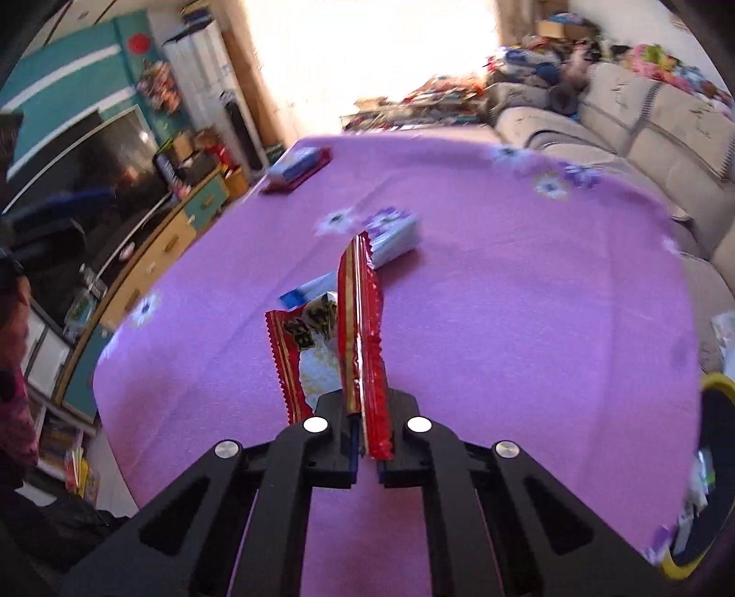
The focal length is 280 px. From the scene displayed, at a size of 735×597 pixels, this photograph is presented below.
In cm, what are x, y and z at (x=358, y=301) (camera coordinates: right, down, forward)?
(-0.2, 0.0, 10.0)

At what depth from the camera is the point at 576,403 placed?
13.0 centimetres

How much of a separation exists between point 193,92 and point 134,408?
276.2 centimetres

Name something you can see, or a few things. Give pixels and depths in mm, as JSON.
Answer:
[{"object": "red snack wrapper", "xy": [363, 349], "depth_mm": 90}]

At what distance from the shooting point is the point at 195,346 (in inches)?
8.84

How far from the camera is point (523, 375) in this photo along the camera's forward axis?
0.153 metres

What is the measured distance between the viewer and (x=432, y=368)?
0.562 ft

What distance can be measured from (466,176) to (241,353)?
314mm

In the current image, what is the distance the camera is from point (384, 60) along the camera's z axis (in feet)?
6.188

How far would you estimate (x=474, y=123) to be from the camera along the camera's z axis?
1899mm

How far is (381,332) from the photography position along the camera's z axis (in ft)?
0.647

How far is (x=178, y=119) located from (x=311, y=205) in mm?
2658

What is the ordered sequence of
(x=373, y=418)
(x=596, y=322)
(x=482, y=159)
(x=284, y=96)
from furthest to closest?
(x=284, y=96) → (x=482, y=159) → (x=596, y=322) → (x=373, y=418)

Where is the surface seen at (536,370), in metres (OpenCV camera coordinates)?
(0.109, 0.045, 0.152)

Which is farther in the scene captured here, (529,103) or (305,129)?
(305,129)

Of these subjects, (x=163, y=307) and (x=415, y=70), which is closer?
(x=163, y=307)

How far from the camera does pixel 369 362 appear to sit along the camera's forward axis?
8.8 centimetres

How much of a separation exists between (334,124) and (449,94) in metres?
1.168
